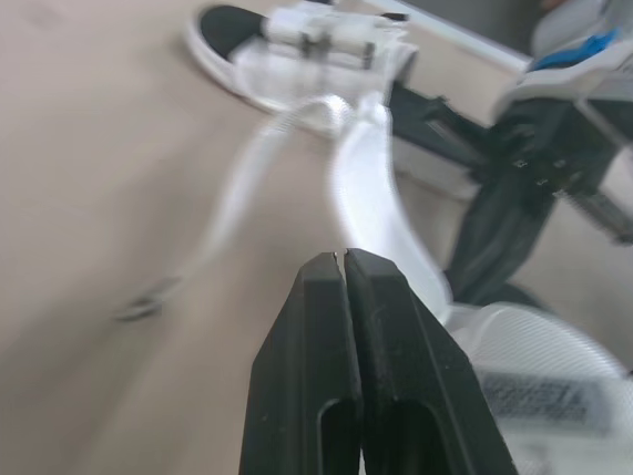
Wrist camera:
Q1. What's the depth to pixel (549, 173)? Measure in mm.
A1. 215 millimetres

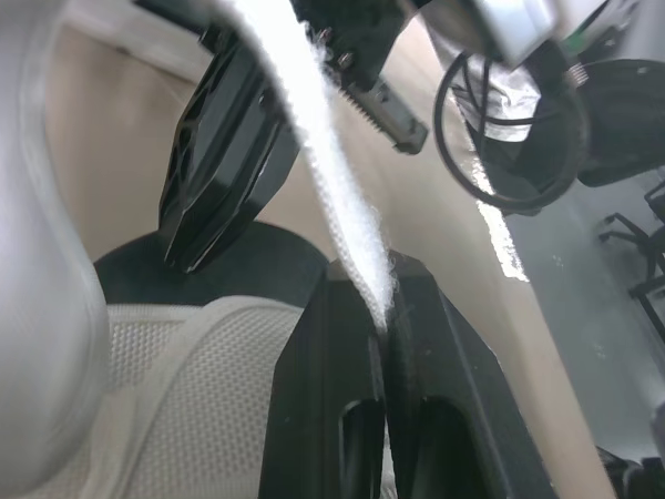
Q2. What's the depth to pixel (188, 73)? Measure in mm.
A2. 201 millimetres

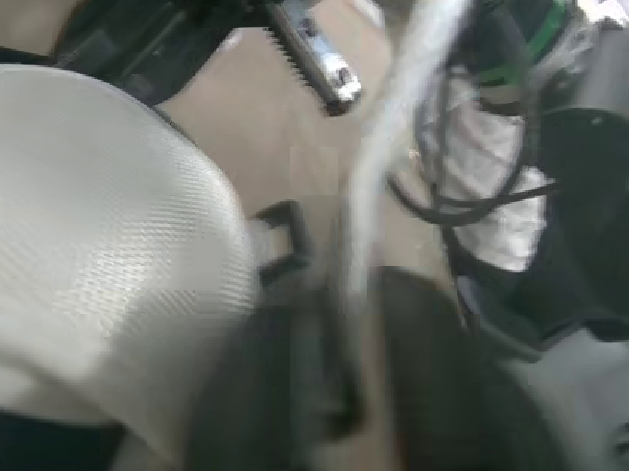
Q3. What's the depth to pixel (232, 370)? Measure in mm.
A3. 73 millimetres

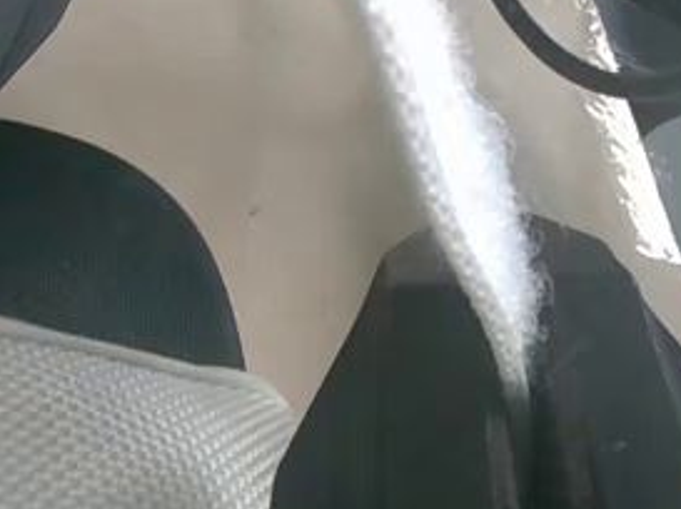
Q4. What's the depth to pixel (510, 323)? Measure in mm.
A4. 69 millimetres

